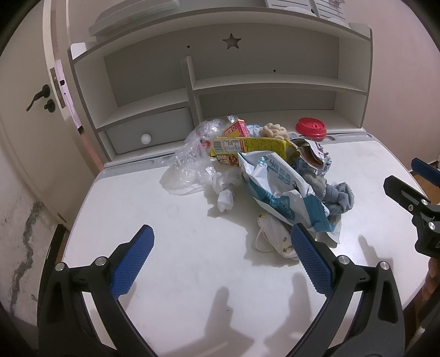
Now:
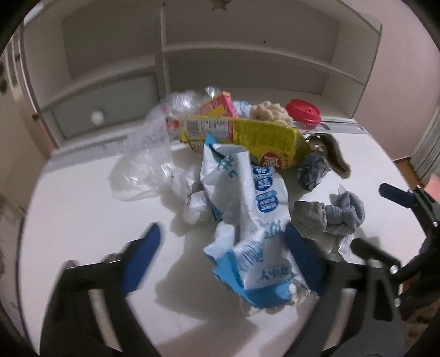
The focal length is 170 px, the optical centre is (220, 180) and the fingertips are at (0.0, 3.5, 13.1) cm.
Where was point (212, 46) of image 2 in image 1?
[230, 83]
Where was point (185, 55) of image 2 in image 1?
[210, 92]
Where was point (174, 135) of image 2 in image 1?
[207, 151]
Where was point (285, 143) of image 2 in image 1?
[279, 152]
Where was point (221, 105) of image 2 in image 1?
[237, 129]
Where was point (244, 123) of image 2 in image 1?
[250, 140]
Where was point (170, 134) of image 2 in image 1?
[205, 150]
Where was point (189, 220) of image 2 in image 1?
[219, 208]
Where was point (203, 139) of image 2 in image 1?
[225, 153]
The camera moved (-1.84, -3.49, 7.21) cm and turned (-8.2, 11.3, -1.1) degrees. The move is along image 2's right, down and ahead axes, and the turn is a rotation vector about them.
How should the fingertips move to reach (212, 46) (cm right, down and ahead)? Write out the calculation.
Match in image 1: (230, 83)
Lens distortion: too large to triangulate
Estimated depth ≈ 19.2 cm
Right of the camera ≈ -1.1 cm
Down from the camera ≈ -19.8 cm
Offset = (right, down, depth) - fingertips = (-1.1, -19.8, 19.2) - (0.0, 3.5, 13.1) = (-1.1, -23.3, 6.1) cm
Between the fingers? no
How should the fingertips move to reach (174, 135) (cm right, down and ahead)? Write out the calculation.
Match in image 1: (207, 151)
Lens distortion: too large to triangulate
Estimated depth ≈ 18.9 cm
Right of the camera ≈ -5.4 cm
Down from the camera ≈ -5.3 cm
Offset = (right, down, depth) - fingertips = (-5.4, -5.3, 18.9) - (0.0, 3.5, 13.1) = (-5.4, -8.8, 5.8) cm
Between the fingers? no
